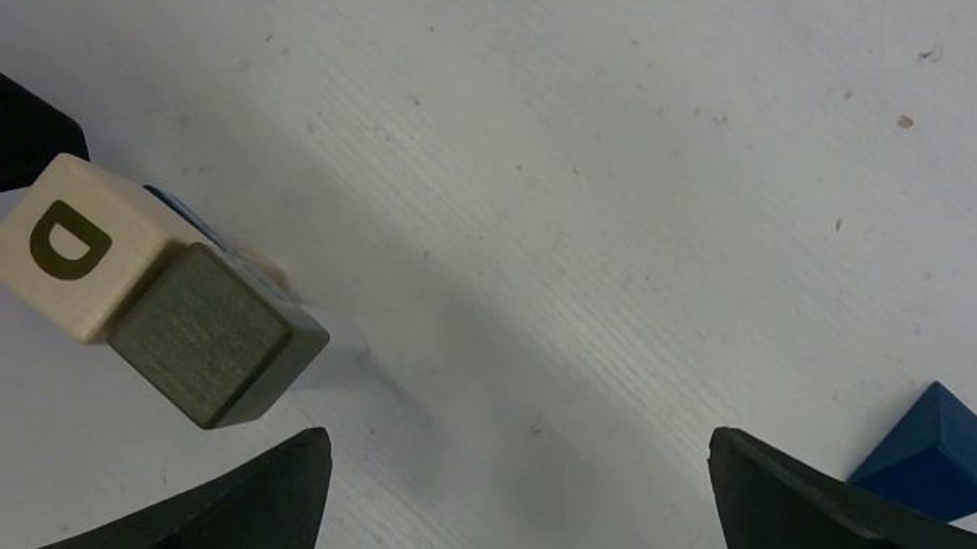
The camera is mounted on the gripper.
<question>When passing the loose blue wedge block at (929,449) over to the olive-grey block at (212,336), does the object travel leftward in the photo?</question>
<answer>yes</answer>
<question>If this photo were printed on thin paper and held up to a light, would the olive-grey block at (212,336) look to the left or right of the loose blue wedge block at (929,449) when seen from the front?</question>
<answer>left</answer>
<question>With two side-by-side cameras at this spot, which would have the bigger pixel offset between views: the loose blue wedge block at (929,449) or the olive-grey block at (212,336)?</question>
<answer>the olive-grey block</answer>
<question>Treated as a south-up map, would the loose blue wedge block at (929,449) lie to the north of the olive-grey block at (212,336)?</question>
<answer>yes</answer>
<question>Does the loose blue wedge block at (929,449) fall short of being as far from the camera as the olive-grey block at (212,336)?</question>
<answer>no</answer>
